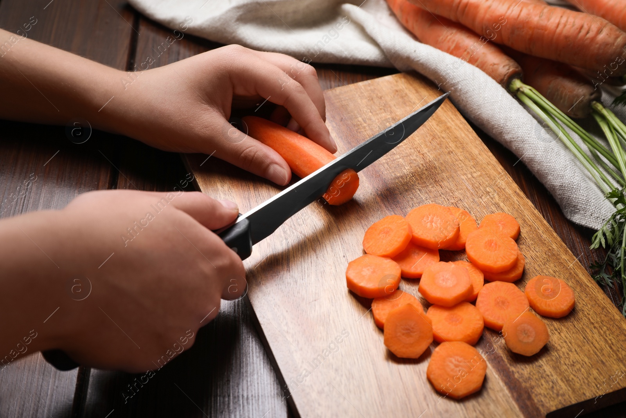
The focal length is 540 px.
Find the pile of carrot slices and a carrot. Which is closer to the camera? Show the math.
Pile of carrot slices: at (454, 292), depth ~ 28.5 cm
Carrot: at (303, 156), depth ~ 33.4 cm
Compare the depths: 28.5 < 33.4
Closer to the camera: pile of carrot slices
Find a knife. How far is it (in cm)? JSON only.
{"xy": [299, 195], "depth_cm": 30.8}
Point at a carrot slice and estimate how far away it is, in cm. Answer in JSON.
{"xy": [456, 369], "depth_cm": 26.5}
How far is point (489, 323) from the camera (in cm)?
28.5
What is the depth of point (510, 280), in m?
0.30
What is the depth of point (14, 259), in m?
0.21
